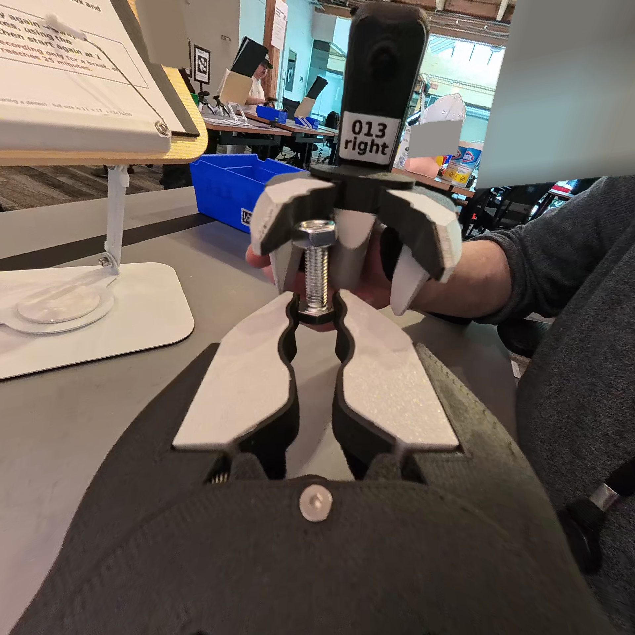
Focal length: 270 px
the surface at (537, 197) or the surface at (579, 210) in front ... surface at (579, 210)
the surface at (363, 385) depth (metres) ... 0.077
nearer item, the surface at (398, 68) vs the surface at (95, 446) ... surface at (398, 68)
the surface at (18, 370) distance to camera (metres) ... 0.215
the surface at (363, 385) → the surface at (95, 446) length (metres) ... 0.217
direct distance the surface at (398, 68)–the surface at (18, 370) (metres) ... 0.351
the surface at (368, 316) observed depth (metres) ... 0.107
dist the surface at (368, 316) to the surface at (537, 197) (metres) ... 3.941
